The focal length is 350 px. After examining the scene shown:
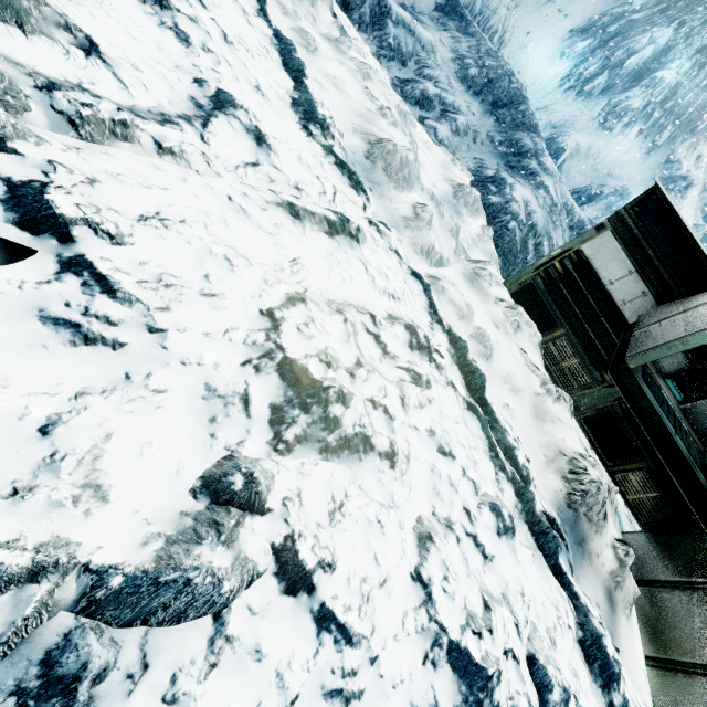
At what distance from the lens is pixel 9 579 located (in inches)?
46.6

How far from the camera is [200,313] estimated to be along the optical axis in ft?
7.77

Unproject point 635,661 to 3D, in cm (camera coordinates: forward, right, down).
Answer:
(554, 442, 482)

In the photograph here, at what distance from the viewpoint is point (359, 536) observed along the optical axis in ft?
8.03

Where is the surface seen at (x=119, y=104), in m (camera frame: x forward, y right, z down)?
(2.85, -1.88, -2.01)

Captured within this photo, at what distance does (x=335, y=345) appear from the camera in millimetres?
3186

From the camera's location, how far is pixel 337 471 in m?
2.61

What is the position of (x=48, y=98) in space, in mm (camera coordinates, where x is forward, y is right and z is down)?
(2293, -1981, -1652)

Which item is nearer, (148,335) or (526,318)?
(148,335)

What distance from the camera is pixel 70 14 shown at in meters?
2.79

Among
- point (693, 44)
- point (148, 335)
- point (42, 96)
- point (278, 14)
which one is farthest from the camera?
point (693, 44)

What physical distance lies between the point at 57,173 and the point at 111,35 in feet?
7.16

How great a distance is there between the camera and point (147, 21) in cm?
380

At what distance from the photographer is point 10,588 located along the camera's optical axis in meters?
1.19

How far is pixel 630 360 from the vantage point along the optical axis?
501 centimetres

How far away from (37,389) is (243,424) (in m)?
1.00

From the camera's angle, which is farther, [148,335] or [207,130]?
[207,130]

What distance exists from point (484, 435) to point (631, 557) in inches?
155

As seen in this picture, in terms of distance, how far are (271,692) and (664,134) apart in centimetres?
3740

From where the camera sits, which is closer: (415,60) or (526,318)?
(526,318)

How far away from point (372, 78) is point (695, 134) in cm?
3143

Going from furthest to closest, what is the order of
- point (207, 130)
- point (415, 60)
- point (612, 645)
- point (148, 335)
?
point (415, 60)
point (612, 645)
point (207, 130)
point (148, 335)

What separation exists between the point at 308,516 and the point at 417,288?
180 inches
